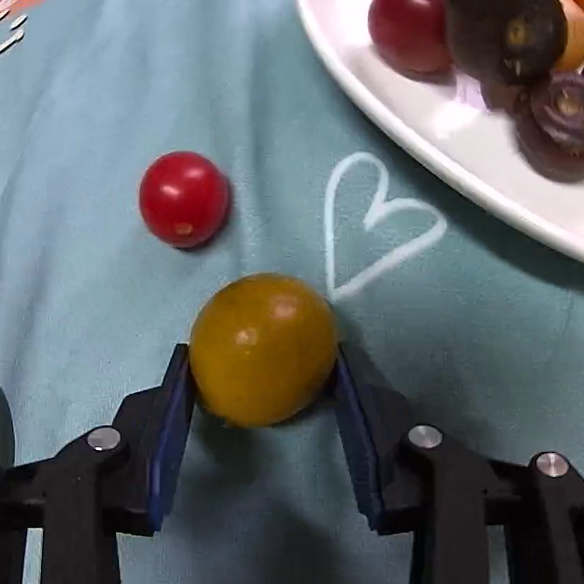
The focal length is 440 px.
Prompt: To put the red fruit near x=185, y=198 dead centre, is aiming the camera a bit more to the left the correct fix?
Response: yes

Prompt: Which side, right or left, should the arm veer to avoid clipping the red fruit near x=185, y=198?
Response: right

Prompt: If the photo were read like a map with north at the top, which of the red fruit near x=185, y=198 or the yellow fruit near x=263, y=348 would be further south?
Response: the yellow fruit

